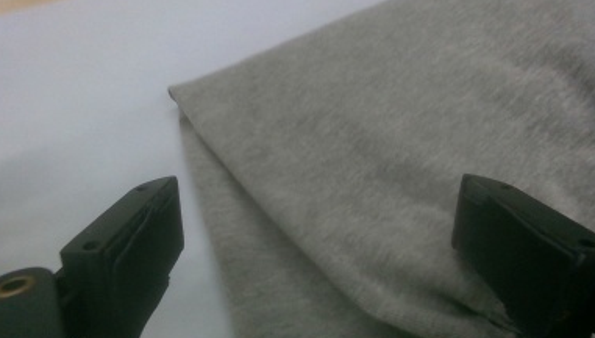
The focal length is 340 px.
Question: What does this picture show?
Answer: A folded piece of soft fabric lies on a pale, smooth surface, with the dark fingers of a gripper at the lower left and right.

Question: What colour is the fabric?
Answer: The fabric is grey.

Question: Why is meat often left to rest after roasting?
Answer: Resting lets the meat hold on to more of its juices when it is cut.

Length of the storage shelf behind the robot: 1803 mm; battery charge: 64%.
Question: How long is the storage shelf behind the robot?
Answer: The storage shelf is 1803 mm long.

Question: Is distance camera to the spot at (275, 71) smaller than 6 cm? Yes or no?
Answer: no

